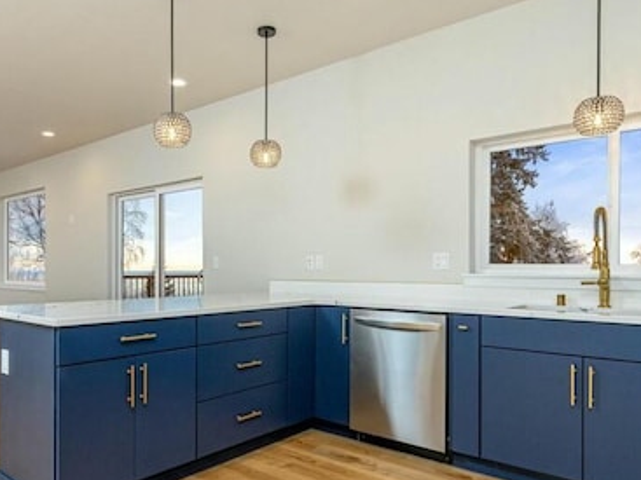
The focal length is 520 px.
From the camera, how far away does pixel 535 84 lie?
3.37m

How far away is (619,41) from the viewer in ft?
10.3

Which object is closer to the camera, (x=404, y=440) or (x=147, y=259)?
(x=404, y=440)

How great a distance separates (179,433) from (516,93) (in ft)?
9.18

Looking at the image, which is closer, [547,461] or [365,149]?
[547,461]

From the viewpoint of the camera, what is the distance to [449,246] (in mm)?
3570

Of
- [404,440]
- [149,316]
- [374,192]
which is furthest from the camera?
[374,192]

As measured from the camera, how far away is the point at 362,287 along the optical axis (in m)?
3.85

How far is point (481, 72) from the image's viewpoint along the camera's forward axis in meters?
3.55

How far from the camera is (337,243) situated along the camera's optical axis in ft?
13.3

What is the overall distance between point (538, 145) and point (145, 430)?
286 cm

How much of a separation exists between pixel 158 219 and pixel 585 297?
162 inches

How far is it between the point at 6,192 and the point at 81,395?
6958mm

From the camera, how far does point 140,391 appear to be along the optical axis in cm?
233

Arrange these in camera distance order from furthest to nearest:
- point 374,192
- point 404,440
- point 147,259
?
point 147,259
point 374,192
point 404,440

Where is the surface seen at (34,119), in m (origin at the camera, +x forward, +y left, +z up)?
(5.22, 3.04, 1.28)

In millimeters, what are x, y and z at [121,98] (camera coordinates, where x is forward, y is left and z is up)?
(4752, 1878, 1320)

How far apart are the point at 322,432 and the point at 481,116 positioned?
2.29m

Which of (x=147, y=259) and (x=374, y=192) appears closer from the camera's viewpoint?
(x=374, y=192)

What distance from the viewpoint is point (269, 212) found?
14.8ft

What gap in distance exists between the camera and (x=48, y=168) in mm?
6904

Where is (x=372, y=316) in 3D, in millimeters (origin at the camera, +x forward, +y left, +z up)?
(3206, -299, -474)

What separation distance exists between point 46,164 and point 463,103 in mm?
5822
